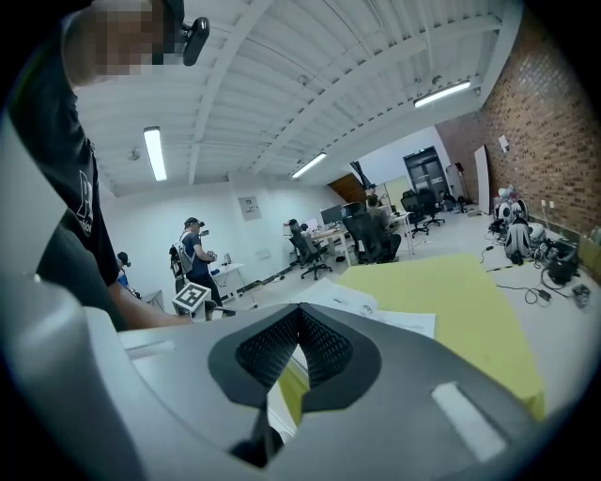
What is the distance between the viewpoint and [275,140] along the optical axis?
255.3cm

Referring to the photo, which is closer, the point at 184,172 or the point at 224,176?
the point at 184,172

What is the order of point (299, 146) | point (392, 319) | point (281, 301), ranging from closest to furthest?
1. point (392, 319)
2. point (281, 301)
3. point (299, 146)

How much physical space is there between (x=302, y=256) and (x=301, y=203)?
7.715 feet

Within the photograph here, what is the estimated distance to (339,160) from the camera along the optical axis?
12.791 ft

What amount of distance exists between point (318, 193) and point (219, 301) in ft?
14.909

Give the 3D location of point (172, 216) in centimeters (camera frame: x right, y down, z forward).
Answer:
(-265.6, -38.8, 233.4)

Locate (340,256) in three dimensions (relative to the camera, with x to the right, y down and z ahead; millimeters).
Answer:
(959, 527, 3381)

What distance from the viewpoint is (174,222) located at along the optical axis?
92.39 inches

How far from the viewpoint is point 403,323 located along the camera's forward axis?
0.264 m

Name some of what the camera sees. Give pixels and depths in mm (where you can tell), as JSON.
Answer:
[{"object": "cloth", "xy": [460, 311]}, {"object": "book", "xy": [371, 311], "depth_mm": 343}]

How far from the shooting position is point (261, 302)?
2320mm

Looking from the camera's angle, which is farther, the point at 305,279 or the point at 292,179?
the point at 292,179

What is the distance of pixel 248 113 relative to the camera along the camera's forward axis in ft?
5.535

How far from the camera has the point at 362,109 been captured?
2.143m

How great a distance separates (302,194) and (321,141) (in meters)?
1.908

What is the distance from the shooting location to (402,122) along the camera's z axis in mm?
2386

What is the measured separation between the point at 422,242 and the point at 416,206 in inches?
43.15
